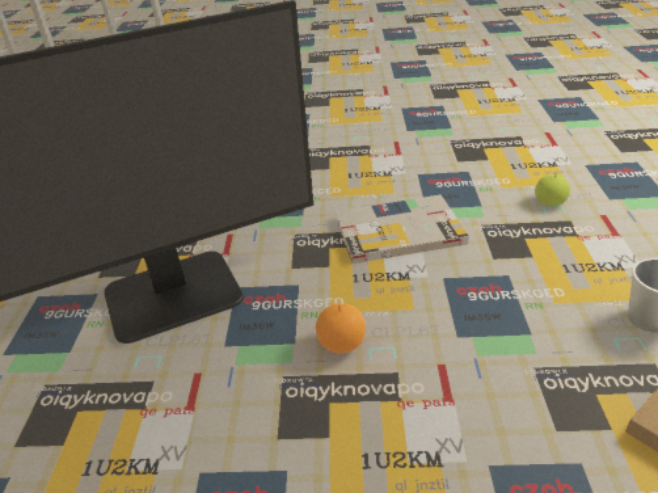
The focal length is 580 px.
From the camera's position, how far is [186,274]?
1.04 meters

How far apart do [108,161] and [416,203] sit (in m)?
0.60

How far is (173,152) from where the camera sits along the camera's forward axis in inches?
34.23

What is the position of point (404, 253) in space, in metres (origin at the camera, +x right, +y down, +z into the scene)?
(0.138, 0.013, 1.063)

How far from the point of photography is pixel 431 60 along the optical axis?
1.87 m

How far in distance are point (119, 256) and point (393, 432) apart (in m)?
0.51

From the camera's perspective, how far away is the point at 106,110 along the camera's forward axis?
2.610 ft

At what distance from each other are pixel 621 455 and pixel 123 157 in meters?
0.78

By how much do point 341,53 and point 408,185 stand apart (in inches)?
35.57

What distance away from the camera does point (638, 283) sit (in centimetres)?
84.5

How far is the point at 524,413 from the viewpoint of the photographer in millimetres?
773

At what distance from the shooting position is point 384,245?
3.476 feet

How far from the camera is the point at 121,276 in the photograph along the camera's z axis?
1065 mm

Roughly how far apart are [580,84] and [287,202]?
1.06m

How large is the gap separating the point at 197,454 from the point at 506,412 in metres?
0.41

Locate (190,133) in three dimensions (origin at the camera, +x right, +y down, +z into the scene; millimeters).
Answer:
(-207, -170, 865)

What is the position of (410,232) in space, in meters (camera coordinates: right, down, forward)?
(0.153, -0.026, 1.087)

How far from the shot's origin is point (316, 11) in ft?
7.97
